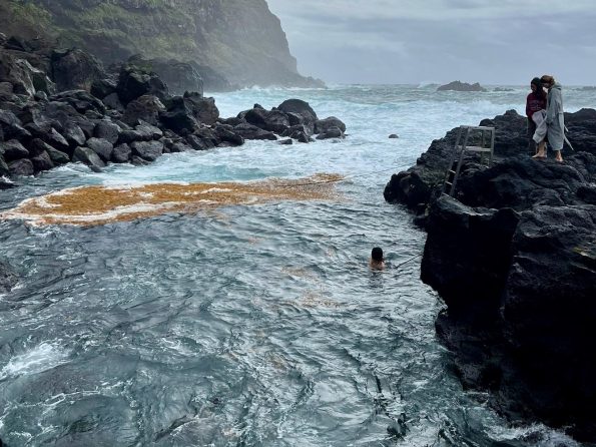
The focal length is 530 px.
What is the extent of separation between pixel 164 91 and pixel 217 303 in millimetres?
28223

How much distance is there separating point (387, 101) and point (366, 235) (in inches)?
1895

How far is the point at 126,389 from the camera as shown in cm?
692

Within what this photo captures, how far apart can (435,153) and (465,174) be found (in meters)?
5.11

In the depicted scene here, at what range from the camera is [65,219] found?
14.1 metres

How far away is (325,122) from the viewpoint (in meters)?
37.2

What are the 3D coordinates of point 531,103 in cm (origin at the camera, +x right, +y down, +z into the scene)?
(564, -290, 1292)

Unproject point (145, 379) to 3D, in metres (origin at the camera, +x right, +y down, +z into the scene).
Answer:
(-2.04, 2.09, 7.13)

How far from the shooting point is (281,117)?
36.0 meters

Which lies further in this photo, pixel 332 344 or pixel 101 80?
pixel 101 80

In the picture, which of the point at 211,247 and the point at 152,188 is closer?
the point at 211,247

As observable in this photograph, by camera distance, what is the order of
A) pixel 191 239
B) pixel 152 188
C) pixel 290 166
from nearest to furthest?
pixel 191 239
pixel 152 188
pixel 290 166

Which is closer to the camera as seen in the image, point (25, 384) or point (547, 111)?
point (25, 384)

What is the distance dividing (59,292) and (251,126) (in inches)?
989

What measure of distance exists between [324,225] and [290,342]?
22.2 feet

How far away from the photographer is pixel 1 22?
162 ft

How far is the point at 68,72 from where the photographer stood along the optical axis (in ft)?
123

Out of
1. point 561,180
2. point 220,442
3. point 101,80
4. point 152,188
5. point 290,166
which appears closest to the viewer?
point 220,442

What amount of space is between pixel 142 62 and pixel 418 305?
50.2 m

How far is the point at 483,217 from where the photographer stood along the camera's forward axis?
26.2 ft

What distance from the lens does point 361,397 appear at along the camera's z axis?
6914mm

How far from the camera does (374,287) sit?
10.5 metres

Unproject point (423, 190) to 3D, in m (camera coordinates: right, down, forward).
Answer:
(3.79, -0.99, 16.17)
